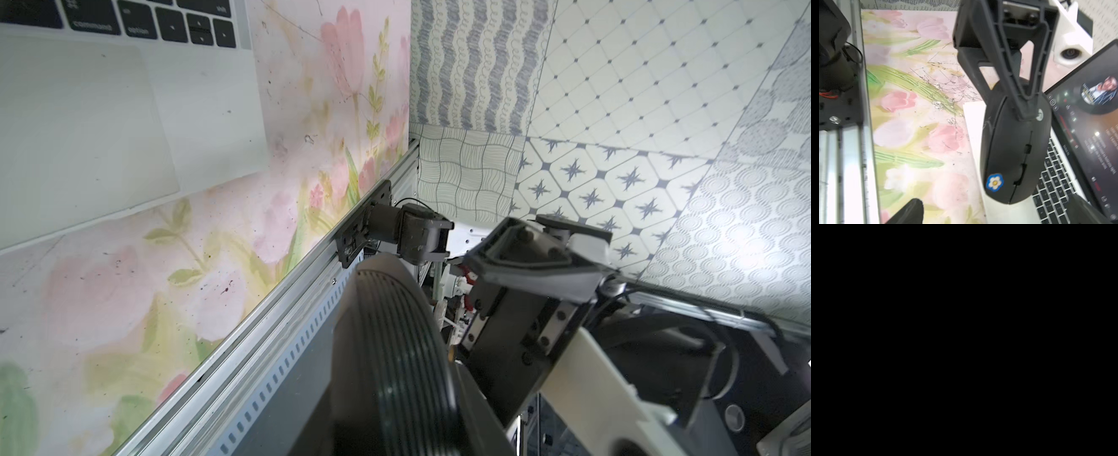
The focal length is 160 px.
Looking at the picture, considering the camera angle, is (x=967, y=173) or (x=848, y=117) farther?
(x=848, y=117)

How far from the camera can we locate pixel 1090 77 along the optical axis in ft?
1.025

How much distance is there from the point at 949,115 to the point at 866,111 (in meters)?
0.156

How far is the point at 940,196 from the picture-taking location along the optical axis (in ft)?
0.910

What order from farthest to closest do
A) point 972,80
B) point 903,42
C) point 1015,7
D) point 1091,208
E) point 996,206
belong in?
point 903,42 → point 996,206 → point 972,80 → point 1015,7 → point 1091,208

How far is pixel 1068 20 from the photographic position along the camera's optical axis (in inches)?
5.60

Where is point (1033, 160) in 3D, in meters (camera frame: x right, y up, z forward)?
(0.050, -0.034, 0.114)

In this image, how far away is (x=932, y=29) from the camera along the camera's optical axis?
0.509m

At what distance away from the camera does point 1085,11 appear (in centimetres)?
54.7

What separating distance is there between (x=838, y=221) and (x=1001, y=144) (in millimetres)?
278

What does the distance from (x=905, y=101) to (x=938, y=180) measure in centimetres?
17.5

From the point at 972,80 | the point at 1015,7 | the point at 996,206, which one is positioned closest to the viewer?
the point at 1015,7

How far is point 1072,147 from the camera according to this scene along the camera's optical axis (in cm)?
32.5

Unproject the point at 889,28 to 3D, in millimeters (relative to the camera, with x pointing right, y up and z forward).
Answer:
(-213, 215, 482)

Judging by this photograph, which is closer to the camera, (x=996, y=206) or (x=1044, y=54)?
(x=1044, y=54)

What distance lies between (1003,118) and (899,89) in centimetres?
32.6

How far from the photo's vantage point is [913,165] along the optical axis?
0.984 feet

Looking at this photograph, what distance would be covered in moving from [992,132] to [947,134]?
23.7 cm

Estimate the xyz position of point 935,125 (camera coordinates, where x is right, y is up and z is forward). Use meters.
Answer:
(-0.066, -0.027, 0.345)

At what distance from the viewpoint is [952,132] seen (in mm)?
340

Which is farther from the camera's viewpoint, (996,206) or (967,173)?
(967,173)

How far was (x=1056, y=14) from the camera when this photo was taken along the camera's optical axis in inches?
4.31

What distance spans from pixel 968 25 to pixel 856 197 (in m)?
0.287
